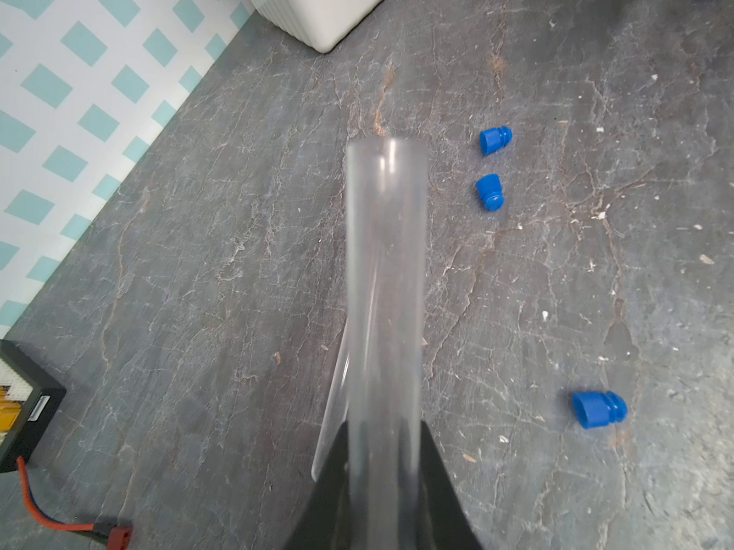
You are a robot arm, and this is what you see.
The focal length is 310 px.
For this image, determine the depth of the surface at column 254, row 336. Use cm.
around 25.1 centimeters
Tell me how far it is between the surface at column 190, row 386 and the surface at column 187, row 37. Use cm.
around 44.0 centimeters
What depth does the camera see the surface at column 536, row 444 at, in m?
around 0.163 meters
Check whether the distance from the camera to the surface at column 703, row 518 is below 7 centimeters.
no
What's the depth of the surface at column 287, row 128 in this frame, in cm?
around 32.4 centimeters
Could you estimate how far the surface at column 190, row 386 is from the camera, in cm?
around 25.8 centimeters
